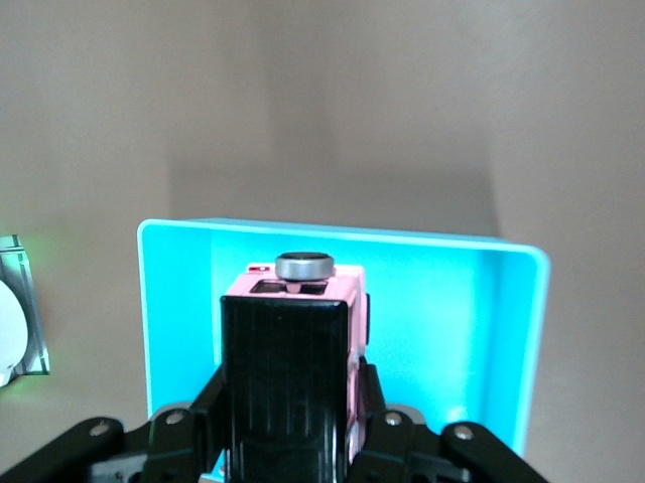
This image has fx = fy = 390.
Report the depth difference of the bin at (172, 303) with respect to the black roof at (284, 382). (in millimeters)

244 millimetres

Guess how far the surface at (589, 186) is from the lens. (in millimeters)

314 millimetres

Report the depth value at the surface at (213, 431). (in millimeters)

123 millimetres

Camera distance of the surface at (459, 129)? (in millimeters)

332 millimetres

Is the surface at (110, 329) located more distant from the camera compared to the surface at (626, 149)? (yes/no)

yes

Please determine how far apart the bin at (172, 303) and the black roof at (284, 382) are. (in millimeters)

277 millimetres

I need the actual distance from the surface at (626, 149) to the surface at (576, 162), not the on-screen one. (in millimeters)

35 millimetres

